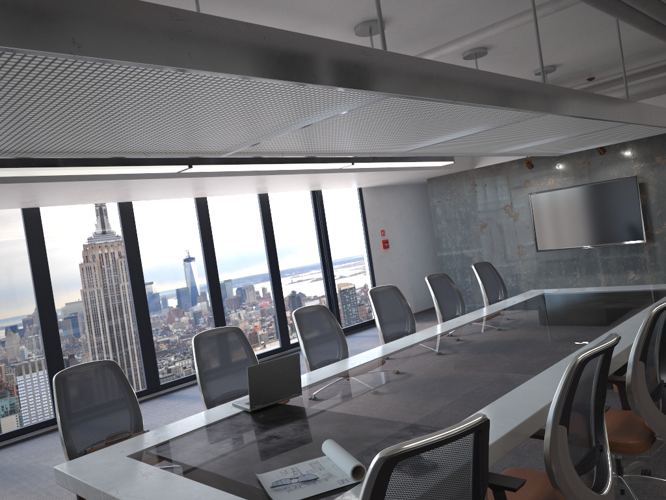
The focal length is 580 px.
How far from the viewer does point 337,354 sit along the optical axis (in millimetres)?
4862

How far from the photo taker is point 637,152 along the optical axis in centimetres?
815

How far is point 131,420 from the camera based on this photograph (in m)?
3.56

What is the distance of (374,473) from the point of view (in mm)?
1486

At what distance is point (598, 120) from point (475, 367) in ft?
7.49

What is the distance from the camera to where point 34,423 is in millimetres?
6507

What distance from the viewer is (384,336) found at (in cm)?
546

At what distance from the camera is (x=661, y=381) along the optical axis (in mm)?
3052

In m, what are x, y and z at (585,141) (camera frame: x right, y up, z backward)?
(2.62, 1.12, -5.99)

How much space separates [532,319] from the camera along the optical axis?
5027mm

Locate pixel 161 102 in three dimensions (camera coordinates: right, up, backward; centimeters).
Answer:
(-66, 56, -221)

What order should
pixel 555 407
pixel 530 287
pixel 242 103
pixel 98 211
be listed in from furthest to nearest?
1. pixel 530 287
2. pixel 98 211
3. pixel 242 103
4. pixel 555 407

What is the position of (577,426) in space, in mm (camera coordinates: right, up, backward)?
(1024, -737, -2418)

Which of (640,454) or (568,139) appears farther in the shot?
(568,139)

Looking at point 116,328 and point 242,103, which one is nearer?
point 242,103

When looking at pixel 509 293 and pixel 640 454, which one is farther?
pixel 509 293

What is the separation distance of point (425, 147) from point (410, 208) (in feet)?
23.3

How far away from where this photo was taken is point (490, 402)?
2989 mm

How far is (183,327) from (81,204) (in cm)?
216

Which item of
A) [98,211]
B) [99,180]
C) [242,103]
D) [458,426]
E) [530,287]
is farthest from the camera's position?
[530,287]

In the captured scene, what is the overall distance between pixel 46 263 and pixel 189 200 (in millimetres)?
2134

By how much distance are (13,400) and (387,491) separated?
20.1 feet

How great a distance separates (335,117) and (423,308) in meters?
9.09
